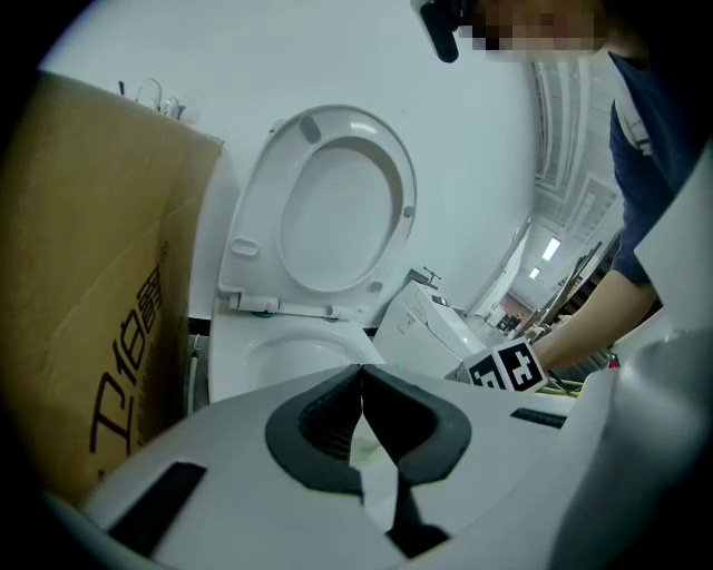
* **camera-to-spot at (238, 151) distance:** 291 mm.
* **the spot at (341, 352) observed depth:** 419 mm.
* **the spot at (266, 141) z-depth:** 168 mm.
